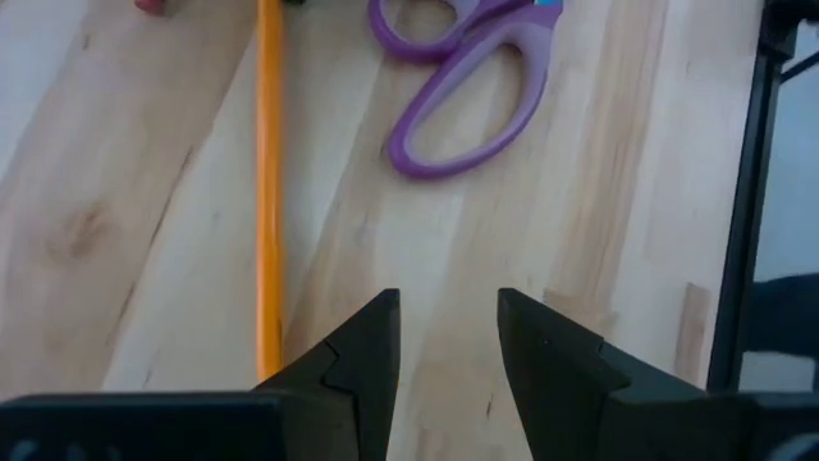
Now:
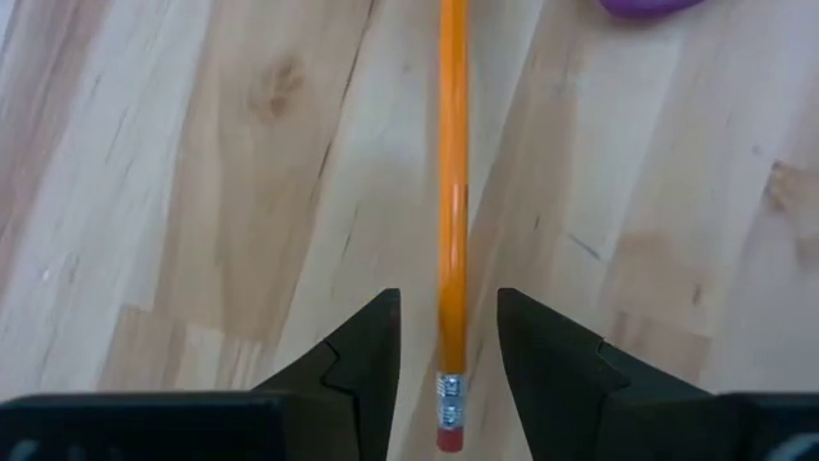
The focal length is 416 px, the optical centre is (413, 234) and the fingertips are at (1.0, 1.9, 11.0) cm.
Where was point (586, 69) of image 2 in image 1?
[383, 217]
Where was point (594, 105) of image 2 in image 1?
[392, 245]
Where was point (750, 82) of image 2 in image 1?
[521, 226]
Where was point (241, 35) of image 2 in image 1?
[44, 184]
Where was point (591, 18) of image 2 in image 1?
[390, 174]
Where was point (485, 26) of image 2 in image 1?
[294, 179]
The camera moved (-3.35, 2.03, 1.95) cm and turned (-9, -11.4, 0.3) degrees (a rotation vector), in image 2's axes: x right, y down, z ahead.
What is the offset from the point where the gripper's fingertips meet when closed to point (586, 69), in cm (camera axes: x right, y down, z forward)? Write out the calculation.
Match in image 1: (383, 217)
Lens distortion: small
Corrected for the turn = (383, 217) rotated by (9, 11.4, -0.3) degrees = (466, 150)
Shift in x = 466 - 586 = -120 px
Pixels from centre = 466 - 413 = 53 px
Depth = (focal length * move right - pixels from centre * move ahead) / shift = (416 * (-3.35) - 53 * 1.95) / (-120) = (-1393.6 - 103.35) / (-120) = -1496.95 / (-120) = 12.5 cm
Right of the camera = (x - centre x) * depth / focal length = (586 - 413) * 12.5 / 416 = 5.2 cm
Down from the camera = (y - centre y) * depth / focal length = (69 - 234) * 12.5 / 416 = -5.0 cm
From the fingertips = (right, down, depth) - fingertips = (5.2, -5.0, 12.5) - (1.0, 1.9, 11.0) = (4.2, -6.9, 1.5) cm
Would the fingertips close on that exact spot? no
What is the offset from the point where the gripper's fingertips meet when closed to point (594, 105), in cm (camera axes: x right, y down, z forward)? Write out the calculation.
Match in image 1: (392, 245)
Lens distortion: small
Corrected for the turn = (392, 245) rotated by (9, 11.4, -0.3) degrees = (475, 179)
Shift in x = 475 - 594 = -119 px
Pixels from centre = 475 - 413 = 62 px
Depth = (focal length * move right - pixels from centre * move ahead) / shift = (416 * (-3.35) - 62 * 1.95) / (-119) = (-1393.6 - 120.9) / (-119) = -1514.5 / (-119) = 12.7 cm
Right of the camera = (x - centre x) * depth / focal length = (594 - 413) * 12.7 / 416 = 5.5 cm
Down from the camera = (y - centre y) * depth / focal length = (105 - 234) * 12.7 / 416 = -3.9 cm
From the fingertips = (right, down, depth) - fingertips = (5.5, -3.9, 12.7) - (1.0, 1.9, 11.0) = (4.5, -5.8, 1.7) cm
Would the fingertips close on that exact spot? no
